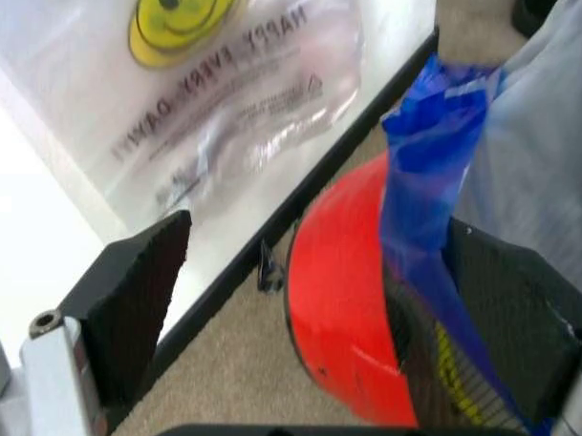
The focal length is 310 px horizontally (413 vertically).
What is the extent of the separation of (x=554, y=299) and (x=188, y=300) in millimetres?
509

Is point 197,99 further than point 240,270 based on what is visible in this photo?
No

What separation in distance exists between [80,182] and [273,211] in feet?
1.10

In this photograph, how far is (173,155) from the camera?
0.35 m

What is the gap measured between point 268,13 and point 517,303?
0.32 metres

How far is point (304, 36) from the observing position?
0.35 meters

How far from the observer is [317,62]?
1.205 feet

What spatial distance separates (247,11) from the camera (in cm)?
32.9

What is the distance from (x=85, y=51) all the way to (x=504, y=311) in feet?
1.04

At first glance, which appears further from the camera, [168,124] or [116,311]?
[168,124]

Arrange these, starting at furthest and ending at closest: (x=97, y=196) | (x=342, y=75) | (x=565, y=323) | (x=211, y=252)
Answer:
(x=211, y=252)
(x=342, y=75)
(x=97, y=196)
(x=565, y=323)

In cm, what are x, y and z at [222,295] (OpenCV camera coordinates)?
(-12.4, 10.5, 55.9)

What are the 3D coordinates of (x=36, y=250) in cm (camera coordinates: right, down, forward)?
(-28.0, 2.7, 33.4)

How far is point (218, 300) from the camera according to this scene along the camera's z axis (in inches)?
21.87

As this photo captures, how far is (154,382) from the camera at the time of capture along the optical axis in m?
0.52

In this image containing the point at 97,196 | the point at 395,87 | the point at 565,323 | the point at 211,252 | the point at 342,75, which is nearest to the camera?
the point at 565,323

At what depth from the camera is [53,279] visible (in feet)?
1.18

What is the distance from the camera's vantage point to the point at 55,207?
0.33 metres

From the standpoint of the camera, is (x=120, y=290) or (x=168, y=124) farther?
(x=168, y=124)

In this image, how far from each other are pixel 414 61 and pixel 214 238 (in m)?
0.52

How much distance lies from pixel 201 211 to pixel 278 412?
0.26 m

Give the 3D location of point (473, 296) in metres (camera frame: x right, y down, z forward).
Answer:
(0.061, 0.020, 0.104)

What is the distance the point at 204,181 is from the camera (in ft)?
1.25
